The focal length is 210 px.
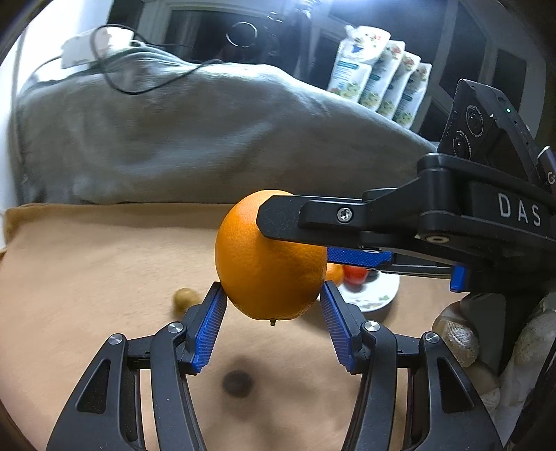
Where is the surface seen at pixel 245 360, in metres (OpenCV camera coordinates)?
(-0.025, 0.113, 0.160)

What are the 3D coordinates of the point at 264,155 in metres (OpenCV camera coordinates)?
(-0.011, -0.088, 0.239)

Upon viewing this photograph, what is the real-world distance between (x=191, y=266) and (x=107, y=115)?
0.661ft

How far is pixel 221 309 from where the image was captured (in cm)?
10.4

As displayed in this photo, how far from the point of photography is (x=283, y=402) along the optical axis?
0.136 m

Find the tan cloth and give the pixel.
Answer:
[87, 278]

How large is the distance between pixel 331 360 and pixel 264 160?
23.1 centimetres

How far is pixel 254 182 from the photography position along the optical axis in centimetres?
26.0

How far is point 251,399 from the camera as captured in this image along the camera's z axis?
0.438 ft

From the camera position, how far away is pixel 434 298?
0.264 m

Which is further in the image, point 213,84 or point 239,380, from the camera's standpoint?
point 213,84

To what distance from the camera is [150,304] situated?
0.171m

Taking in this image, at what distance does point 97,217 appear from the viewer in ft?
0.696

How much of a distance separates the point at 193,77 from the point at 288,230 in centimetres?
20.6

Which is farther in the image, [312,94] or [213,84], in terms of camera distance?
[312,94]

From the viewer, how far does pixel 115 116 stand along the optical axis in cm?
16.0

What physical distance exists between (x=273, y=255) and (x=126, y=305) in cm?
16.9

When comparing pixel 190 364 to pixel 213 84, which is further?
pixel 213 84
